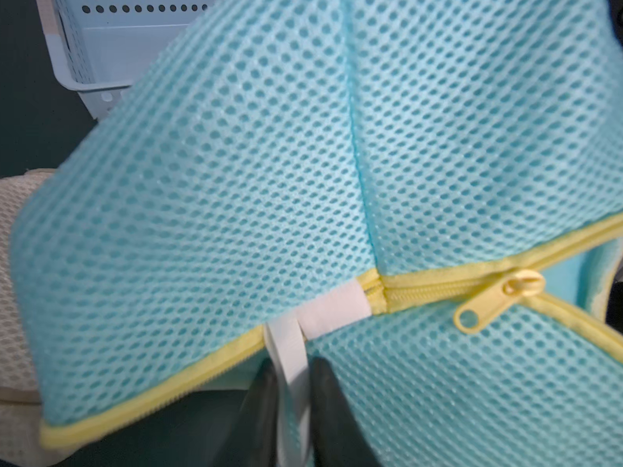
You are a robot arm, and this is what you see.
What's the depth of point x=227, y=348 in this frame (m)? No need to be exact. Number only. 0.09
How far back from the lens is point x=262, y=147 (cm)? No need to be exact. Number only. 7
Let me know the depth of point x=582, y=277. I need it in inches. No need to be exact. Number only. 3
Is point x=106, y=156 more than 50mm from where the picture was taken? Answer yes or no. yes
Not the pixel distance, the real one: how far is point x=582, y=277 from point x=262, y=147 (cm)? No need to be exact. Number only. 11
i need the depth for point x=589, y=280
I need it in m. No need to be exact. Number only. 0.09
